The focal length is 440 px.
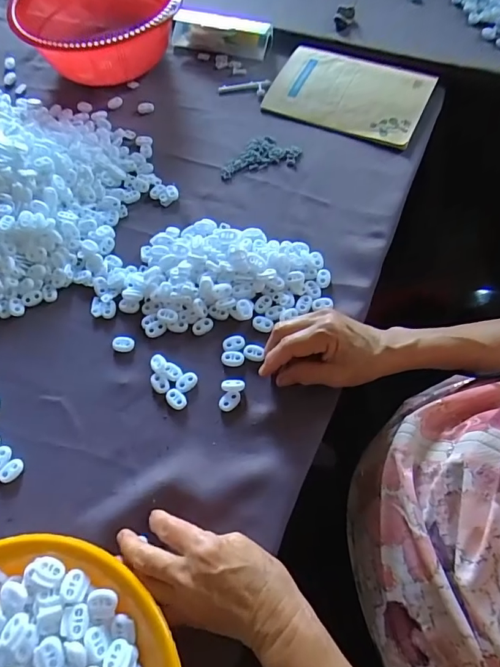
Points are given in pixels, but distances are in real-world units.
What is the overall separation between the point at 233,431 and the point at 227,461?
0.028 m

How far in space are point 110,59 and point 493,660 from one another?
2.494ft

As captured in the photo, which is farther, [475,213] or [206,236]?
[475,213]

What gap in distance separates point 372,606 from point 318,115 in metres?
0.581

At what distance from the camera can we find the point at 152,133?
61.3 centimetres

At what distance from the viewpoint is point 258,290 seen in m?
0.474

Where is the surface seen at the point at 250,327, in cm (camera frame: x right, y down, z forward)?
(0.1, -0.6, 45.9)

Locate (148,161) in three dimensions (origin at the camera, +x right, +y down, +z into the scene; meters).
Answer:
(-0.135, -0.229, 0.589)

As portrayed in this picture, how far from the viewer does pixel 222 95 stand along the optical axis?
25.61 inches

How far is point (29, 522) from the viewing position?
38.7cm

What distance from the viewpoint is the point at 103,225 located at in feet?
1.717

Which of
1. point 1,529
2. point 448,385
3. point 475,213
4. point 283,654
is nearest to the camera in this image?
point 283,654

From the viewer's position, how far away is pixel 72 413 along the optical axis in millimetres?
433

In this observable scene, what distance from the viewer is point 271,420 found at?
414 mm

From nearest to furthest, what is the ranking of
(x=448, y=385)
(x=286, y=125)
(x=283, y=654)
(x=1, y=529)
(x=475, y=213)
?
(x=283, y=654), (x=1, y=529), (x=448, y=385), (x=286, y=125), (x=475, y=213)

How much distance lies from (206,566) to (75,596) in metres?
0.104

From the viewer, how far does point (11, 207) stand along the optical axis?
0.511m

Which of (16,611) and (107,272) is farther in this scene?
(107,272)

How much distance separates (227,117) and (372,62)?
0.736 feet

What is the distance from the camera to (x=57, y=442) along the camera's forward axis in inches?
16.55

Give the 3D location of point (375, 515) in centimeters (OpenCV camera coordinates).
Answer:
(11.2, 16.2, 39.2)

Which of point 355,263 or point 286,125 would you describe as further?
point 286,125

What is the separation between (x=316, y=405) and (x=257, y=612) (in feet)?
0.574
